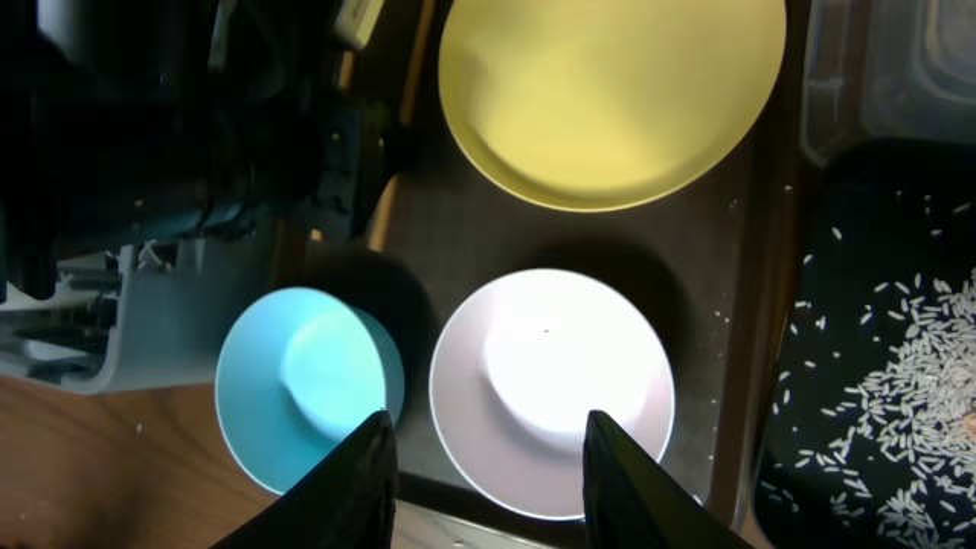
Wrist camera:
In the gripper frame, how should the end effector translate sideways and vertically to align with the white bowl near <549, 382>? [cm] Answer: Right: 3.7 cm / down: 10.3 cm
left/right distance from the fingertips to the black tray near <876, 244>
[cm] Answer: Right: 19.0 cm
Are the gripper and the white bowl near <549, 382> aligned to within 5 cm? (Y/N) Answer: N
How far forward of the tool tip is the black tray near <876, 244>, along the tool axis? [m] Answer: 0.152 m
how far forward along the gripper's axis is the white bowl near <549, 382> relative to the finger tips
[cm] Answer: 15.9 cm
